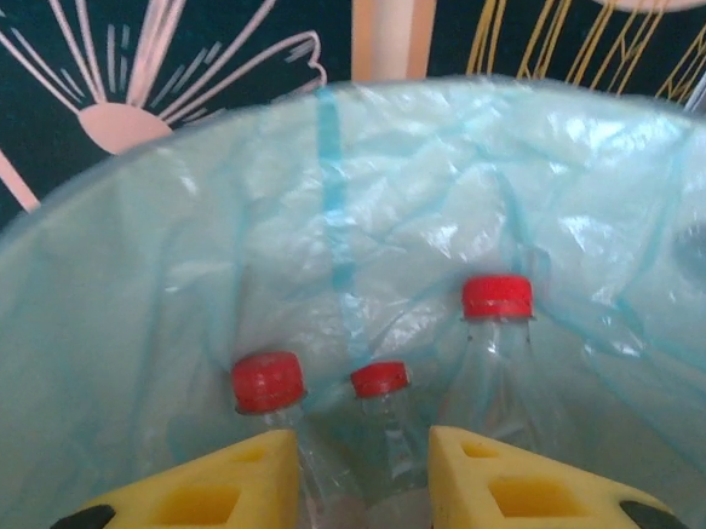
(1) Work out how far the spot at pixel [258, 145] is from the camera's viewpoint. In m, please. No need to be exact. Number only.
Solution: 0.15
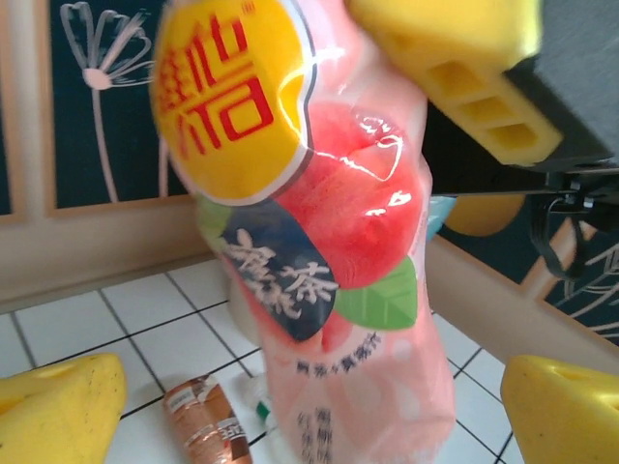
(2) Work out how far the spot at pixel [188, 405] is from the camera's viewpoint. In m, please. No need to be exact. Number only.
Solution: 0.37
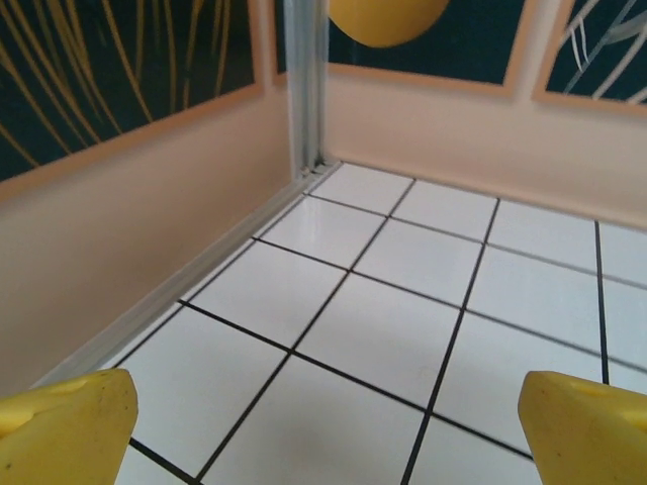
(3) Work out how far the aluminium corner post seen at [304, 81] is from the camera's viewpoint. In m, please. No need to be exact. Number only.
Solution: 0.51
